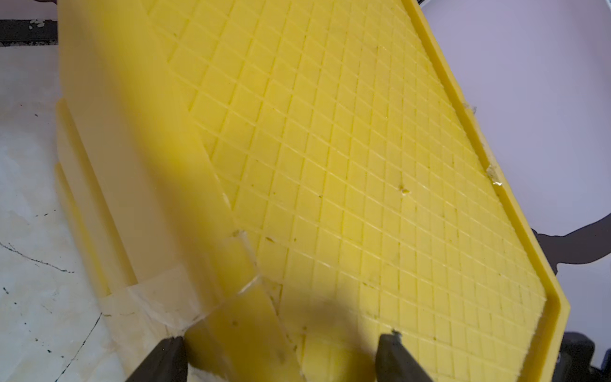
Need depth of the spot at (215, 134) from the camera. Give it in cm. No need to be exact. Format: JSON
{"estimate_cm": 8}
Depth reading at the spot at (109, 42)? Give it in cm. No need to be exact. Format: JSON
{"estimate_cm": 7}
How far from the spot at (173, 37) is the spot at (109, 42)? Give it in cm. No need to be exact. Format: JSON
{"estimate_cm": 2}
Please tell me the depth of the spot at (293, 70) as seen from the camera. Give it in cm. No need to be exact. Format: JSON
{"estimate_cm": 11}
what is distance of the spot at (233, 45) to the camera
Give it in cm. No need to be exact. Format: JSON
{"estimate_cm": 10}
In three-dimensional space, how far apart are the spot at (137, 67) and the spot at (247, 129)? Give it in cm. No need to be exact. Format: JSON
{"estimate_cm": 3}
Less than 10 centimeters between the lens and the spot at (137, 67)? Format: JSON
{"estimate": true}
